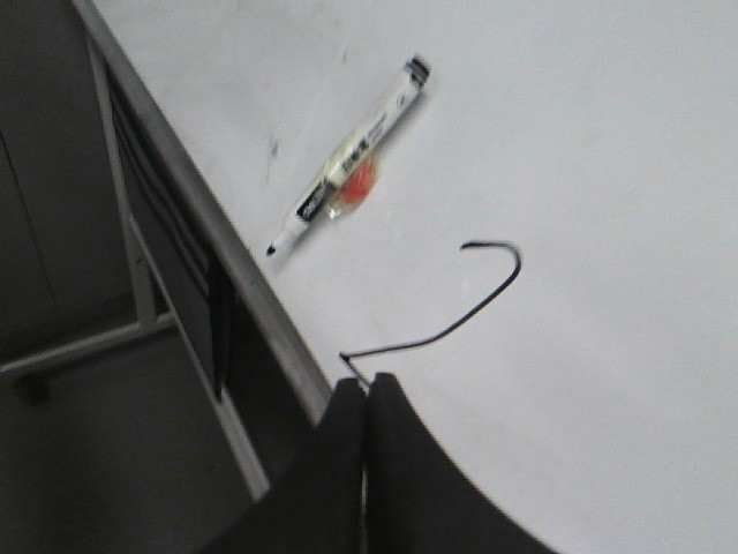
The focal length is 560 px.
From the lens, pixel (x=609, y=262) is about 10 in away.
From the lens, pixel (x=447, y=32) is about 13 in away.
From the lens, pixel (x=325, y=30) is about 15 in away.
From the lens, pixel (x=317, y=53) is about 15 in away.
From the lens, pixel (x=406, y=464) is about 3 in away.
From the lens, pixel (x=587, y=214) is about 10 in away.
